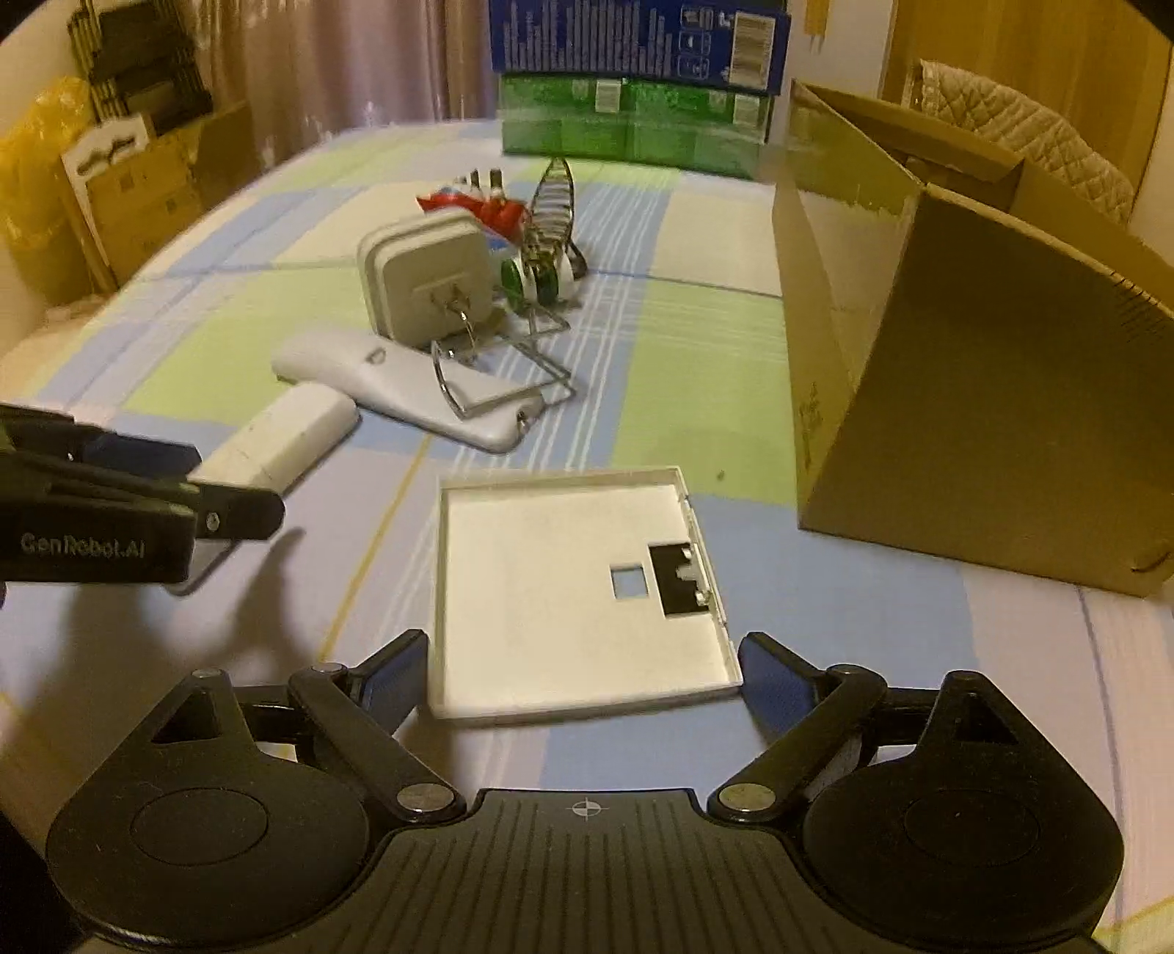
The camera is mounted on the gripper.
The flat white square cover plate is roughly 9 centimeters across.
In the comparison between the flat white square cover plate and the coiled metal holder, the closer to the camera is the flat white square cover plate.
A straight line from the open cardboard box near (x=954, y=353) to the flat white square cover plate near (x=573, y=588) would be 14 centimeters long.
